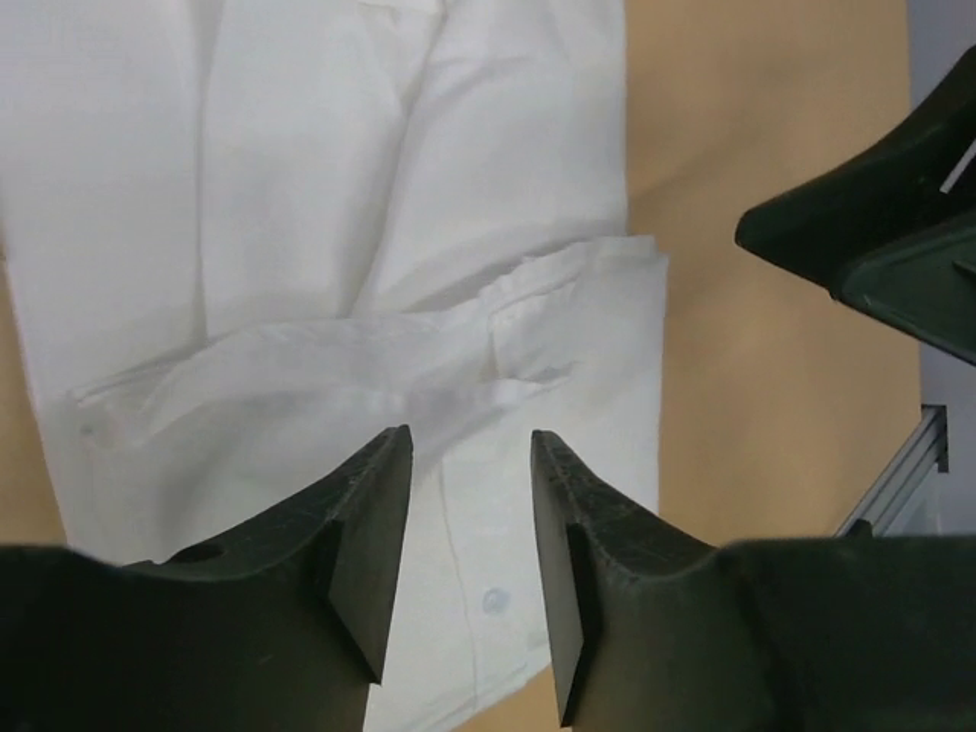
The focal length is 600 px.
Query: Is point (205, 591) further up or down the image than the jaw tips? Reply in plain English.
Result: In the image, point (205, 591) appears further down.
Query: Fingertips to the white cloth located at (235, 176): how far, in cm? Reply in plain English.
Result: The white cloth located at (235, 176) lies roughly 11.8 cm from the fingertips.
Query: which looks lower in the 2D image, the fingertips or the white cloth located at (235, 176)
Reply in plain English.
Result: The fingertips are lower in the 2D image.
